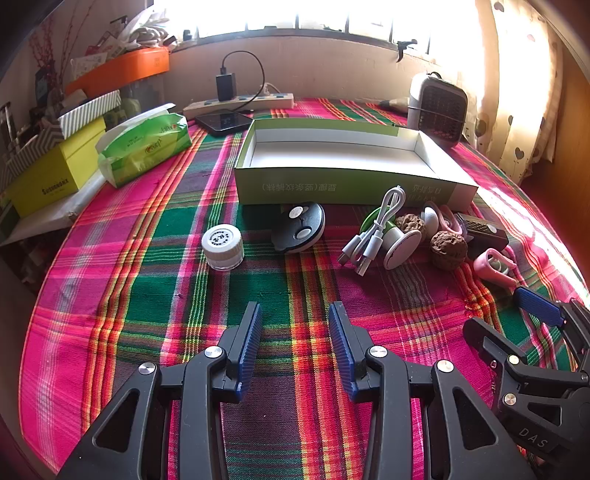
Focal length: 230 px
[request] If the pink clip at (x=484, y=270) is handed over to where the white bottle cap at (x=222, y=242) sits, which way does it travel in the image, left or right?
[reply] left
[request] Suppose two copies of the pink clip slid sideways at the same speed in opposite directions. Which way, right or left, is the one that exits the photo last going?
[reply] left
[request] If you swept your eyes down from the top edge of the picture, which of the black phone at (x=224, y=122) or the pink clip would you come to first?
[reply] the black phone
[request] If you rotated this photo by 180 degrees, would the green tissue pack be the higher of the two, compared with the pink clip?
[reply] no
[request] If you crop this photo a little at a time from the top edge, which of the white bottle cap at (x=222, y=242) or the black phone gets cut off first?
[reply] the black phone
